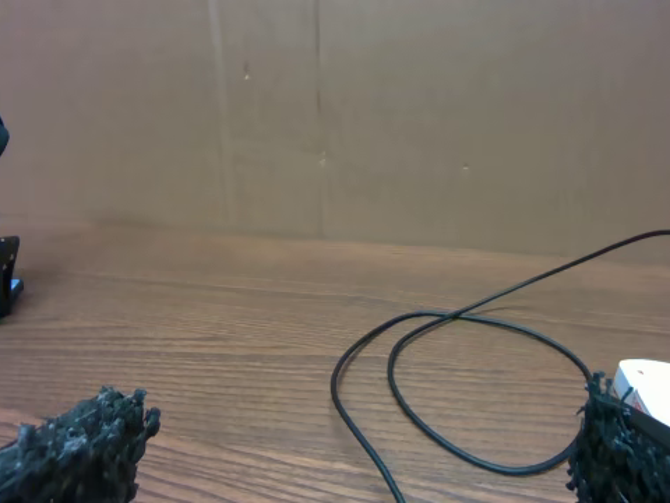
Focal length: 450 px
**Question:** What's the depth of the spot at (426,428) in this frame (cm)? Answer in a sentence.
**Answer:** The camera is separated from the spot at (426,428) by 33.0 cm.

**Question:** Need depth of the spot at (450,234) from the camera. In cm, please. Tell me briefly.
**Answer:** The depth at the spot at (450,234) is 62.0 cm.

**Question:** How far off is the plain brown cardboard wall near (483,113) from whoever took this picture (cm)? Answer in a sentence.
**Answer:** Along the camera's viewing axis, the plain brown cardboard wall near (483,113) is 55.0 cm out.

